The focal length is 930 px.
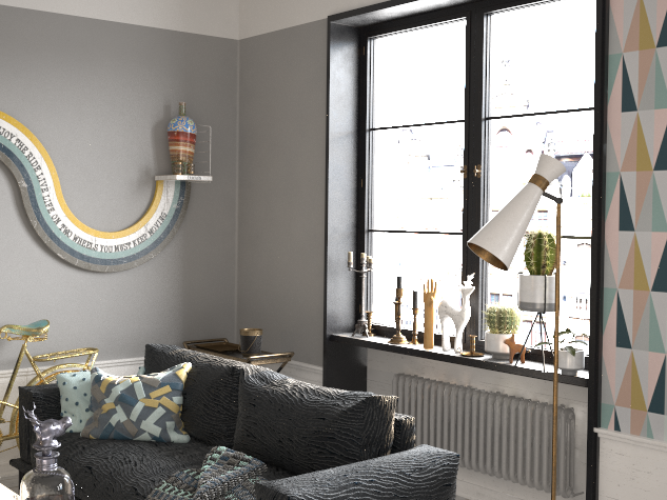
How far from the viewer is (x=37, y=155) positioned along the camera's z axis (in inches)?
204

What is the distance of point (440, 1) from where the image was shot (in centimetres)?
478

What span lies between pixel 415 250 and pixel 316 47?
43.2m

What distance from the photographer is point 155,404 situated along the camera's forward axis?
4.35m

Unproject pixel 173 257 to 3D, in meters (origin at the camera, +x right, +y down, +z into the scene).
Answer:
(-1.01, 0.05, 5.82)

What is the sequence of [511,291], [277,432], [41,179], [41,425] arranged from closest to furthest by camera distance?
[41,425] < [277,432] < [41,179] < [511,291]

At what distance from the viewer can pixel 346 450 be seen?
143 inches

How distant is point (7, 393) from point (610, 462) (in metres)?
3.08

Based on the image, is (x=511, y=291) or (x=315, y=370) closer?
(x=315, y=370)

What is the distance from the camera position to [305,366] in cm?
554

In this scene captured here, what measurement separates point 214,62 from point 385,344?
2.21m

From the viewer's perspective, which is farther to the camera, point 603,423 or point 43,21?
point 43,21

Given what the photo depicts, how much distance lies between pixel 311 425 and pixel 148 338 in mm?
2281

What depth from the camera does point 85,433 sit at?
14.5ft

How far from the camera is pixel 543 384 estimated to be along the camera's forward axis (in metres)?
4.60

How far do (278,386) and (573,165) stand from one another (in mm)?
38671

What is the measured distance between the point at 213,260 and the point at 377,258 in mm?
1111

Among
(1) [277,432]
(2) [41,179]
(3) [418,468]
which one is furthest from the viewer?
(2) [41,179]

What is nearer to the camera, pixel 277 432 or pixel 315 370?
pixel 277 432

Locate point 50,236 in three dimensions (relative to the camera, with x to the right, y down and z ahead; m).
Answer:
(-1.62, -0.08, 5.25)

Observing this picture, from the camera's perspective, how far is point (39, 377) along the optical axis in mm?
5062

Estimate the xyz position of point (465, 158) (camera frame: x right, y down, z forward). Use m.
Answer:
(0.68, -0.47, 4.84)

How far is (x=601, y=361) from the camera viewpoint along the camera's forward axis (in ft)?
13.2
